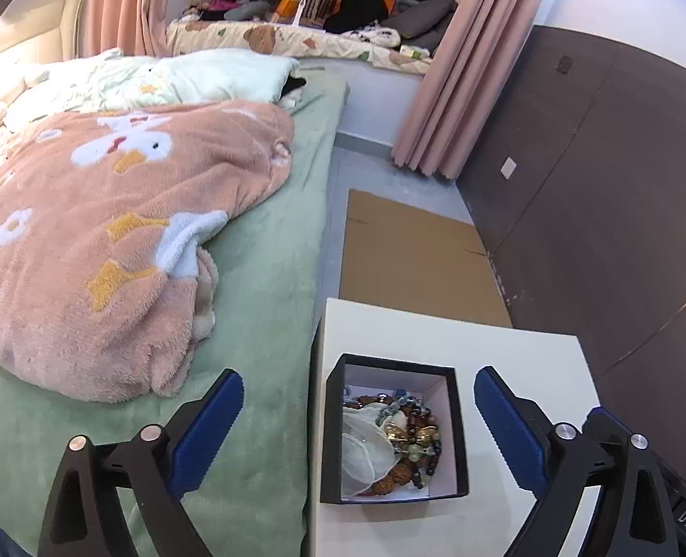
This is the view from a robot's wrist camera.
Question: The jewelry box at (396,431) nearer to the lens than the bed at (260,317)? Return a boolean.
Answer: True

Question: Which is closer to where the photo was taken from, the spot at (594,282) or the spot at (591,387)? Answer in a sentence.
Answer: The spot at (591,387) is closest.

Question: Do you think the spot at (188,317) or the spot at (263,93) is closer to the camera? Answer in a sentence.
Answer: The spot at (188,317) sits closer.

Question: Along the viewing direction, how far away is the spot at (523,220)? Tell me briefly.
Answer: Looks like 1074 millimetres.

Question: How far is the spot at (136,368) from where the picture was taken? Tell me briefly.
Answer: Approximately 198 millimetres.

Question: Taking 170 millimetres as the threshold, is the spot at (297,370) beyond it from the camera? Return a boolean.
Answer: True

